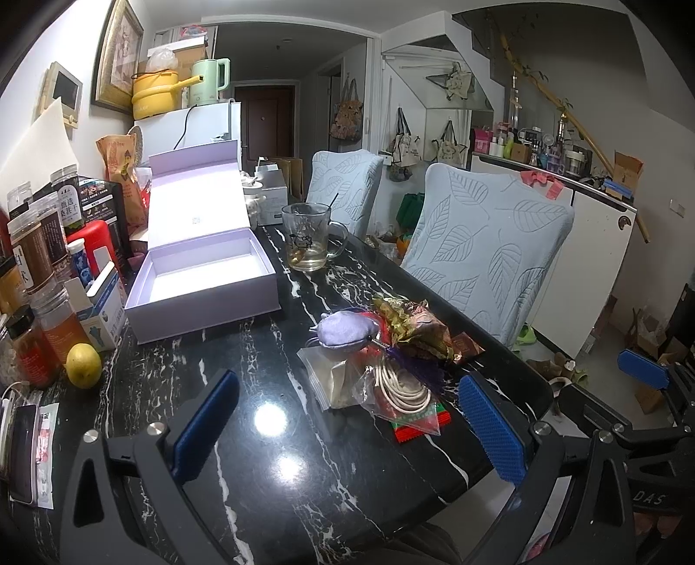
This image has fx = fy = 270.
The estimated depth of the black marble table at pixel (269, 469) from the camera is 180 millimetres.
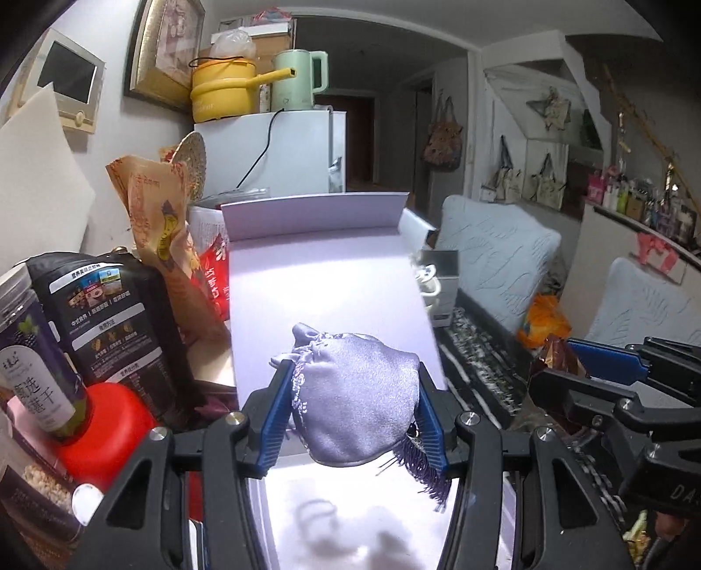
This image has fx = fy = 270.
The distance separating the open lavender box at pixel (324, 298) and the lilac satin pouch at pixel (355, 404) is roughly 210 millimetres.
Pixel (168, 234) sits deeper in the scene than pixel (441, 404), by 101 millimetres.
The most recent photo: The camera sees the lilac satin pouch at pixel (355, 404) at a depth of 92 millimetres.
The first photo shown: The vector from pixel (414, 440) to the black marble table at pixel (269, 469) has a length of 129 millimetres.
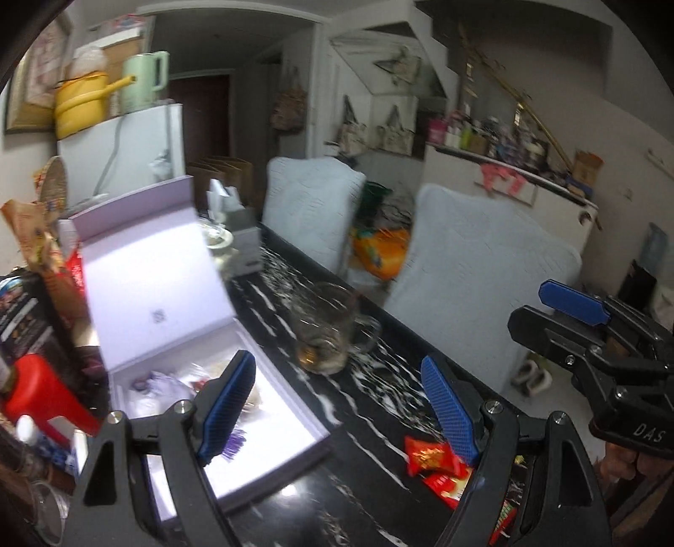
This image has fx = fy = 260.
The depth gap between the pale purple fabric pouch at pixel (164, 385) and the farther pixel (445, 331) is 328 millimetres.
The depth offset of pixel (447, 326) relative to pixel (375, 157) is -1618 millimetres.
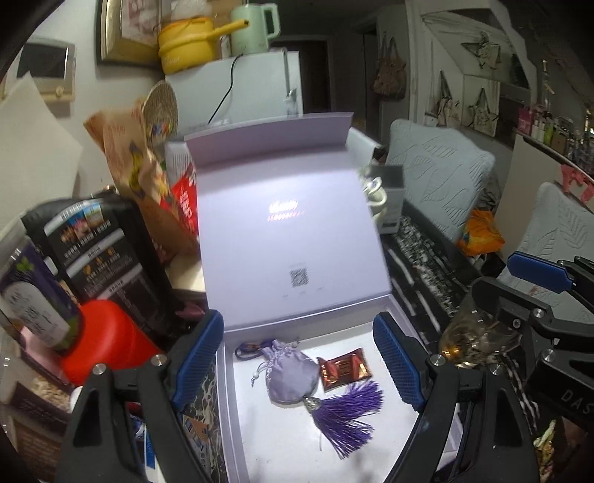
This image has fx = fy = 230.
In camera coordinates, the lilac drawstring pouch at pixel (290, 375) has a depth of 222 millimetres.
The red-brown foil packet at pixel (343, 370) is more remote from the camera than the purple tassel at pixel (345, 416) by 42 millimetres.
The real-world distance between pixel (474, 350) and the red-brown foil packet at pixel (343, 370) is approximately 159 millimetres.
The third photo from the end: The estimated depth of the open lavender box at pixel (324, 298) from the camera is 296 millimetres.
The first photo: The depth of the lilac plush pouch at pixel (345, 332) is 240 millimetres.
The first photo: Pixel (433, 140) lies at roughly 2163 millimetres from the camera.
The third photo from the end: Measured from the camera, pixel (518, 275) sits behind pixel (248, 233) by 267 millimetres.
